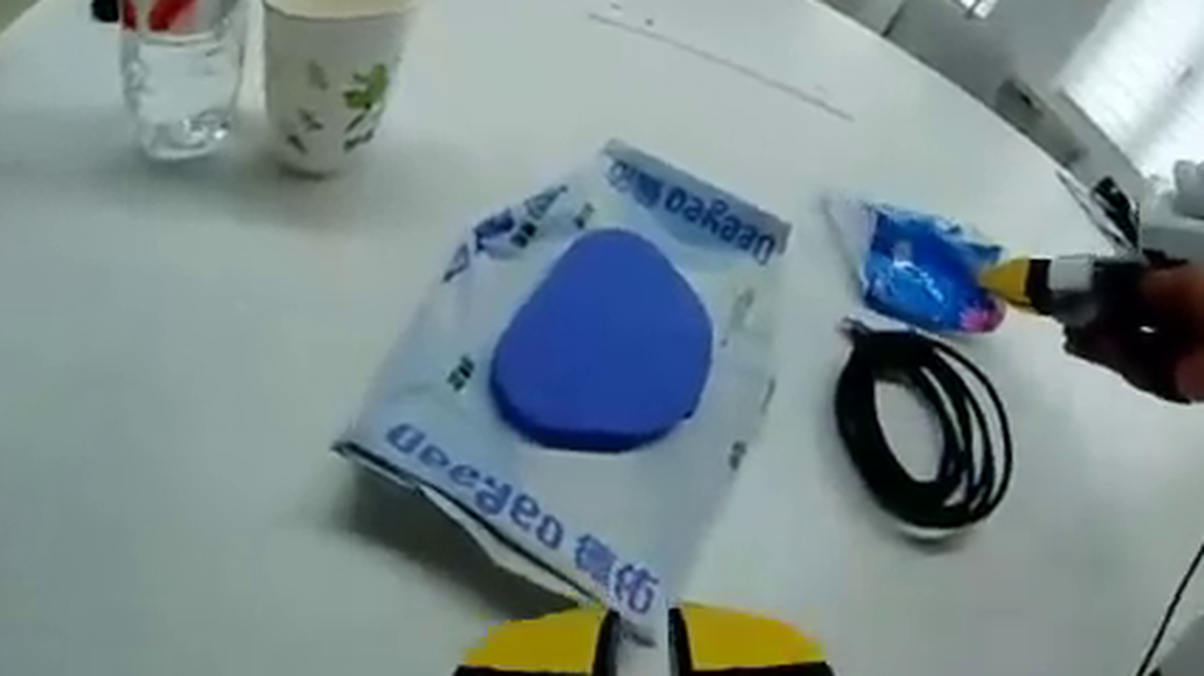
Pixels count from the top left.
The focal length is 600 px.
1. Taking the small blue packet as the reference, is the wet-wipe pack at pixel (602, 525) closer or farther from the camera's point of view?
Closer.
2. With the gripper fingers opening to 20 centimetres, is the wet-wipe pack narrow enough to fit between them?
Yes.
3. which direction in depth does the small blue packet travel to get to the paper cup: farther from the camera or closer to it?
Closer.
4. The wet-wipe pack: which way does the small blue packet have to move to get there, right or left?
Left.
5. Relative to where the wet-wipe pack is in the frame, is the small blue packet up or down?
Up.
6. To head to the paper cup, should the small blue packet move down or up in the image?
Up.
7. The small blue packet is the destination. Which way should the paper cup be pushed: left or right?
Right.
